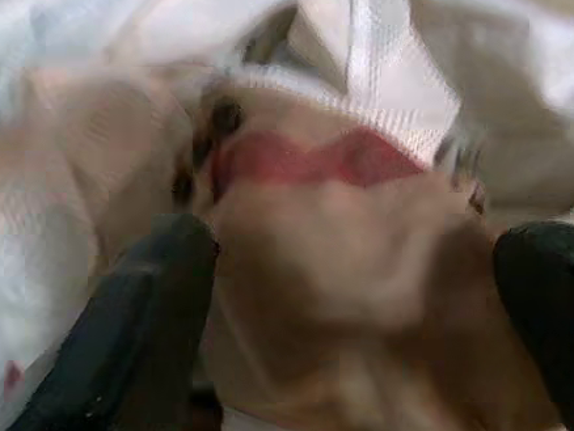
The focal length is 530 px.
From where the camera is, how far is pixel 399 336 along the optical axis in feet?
0.326

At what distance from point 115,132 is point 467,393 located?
0.100 meters

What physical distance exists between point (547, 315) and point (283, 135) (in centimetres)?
7.0

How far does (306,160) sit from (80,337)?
0.221 feet

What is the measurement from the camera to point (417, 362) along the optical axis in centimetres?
9.7

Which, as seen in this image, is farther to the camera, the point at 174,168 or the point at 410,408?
the point at 174,168

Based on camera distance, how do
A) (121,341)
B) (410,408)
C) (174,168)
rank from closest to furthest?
(121,341) → (410,408) → (174,168)

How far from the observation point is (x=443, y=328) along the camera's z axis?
0.100 meters

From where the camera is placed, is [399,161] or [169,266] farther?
[399,161]

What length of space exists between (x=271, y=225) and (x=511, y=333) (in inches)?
1.99

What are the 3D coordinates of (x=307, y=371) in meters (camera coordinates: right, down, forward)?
(0.004, 0.028, 0.097)

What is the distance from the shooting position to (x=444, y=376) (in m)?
0.096

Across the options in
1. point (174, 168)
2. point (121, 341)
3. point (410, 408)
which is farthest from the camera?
point (174, 168)

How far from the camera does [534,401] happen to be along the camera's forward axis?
90 mm

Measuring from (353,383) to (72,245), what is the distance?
0.066 m

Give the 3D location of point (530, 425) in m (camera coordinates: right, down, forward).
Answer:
(0.042, 0.036, 0.089)

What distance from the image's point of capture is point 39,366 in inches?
2.60

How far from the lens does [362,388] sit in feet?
0.309

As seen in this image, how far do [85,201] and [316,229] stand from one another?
53mm

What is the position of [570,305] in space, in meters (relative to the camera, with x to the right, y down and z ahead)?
(0.043, 0.014, 0.077)

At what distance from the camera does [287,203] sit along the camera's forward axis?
0.113 metres

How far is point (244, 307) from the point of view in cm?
10.6
